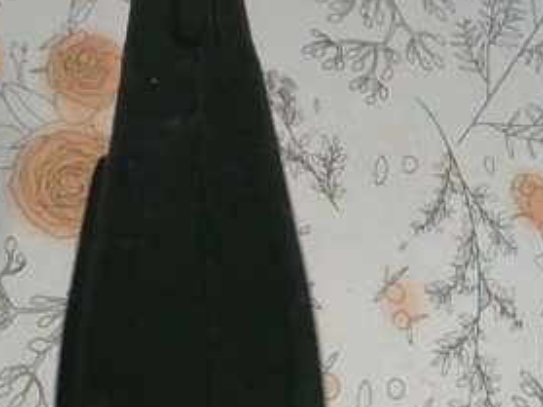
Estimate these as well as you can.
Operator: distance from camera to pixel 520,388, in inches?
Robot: about 11.1 in
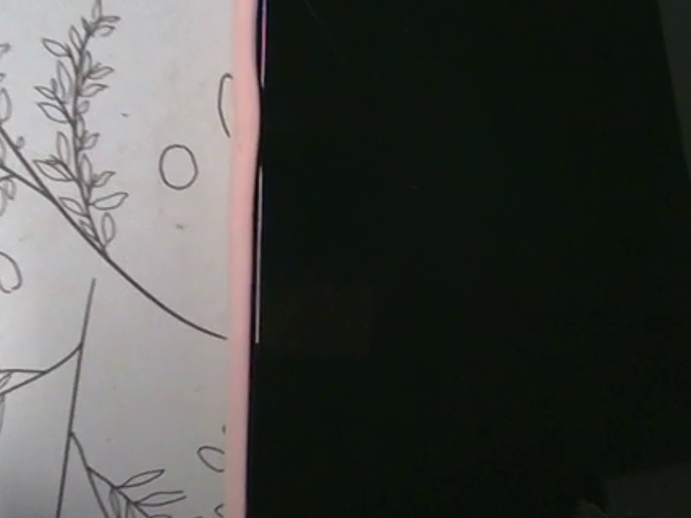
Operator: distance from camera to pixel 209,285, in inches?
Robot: about 4.0 in
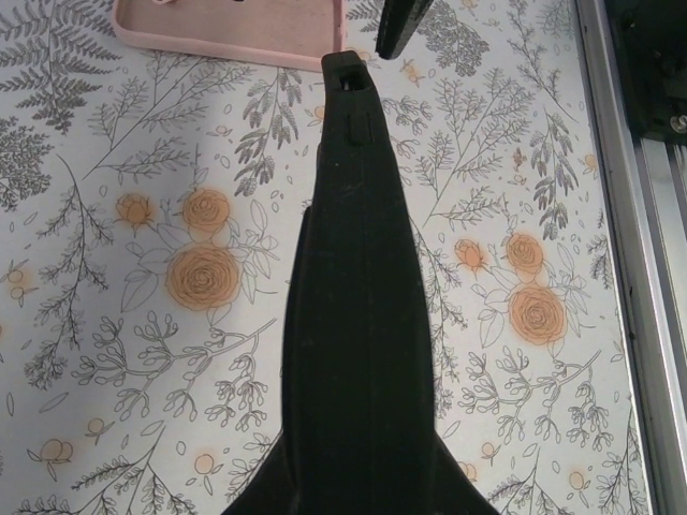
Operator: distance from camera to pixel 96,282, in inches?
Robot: about 9.7 in
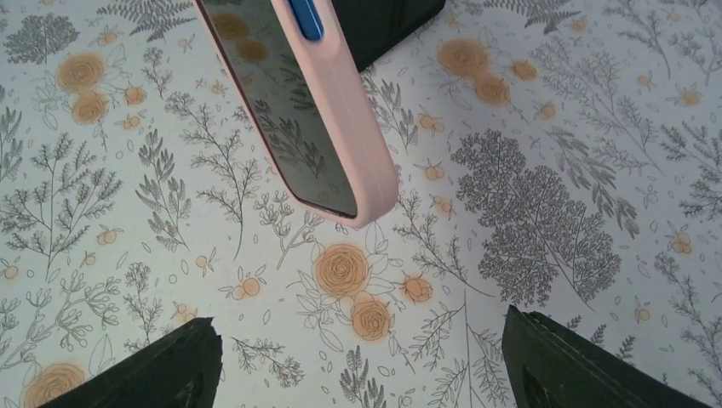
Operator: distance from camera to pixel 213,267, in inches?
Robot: about 10.5 in
